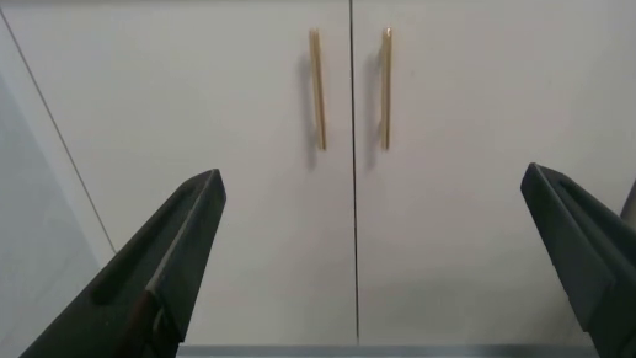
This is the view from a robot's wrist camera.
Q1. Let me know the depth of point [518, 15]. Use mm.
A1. 407 mm

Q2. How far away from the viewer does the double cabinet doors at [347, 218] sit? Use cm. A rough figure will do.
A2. 57 cm

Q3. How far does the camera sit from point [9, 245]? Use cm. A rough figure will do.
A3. 51 cm

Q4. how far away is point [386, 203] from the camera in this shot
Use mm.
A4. 551 mm

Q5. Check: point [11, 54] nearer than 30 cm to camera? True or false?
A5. False

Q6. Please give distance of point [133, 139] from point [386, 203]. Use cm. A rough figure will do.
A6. 34 cm

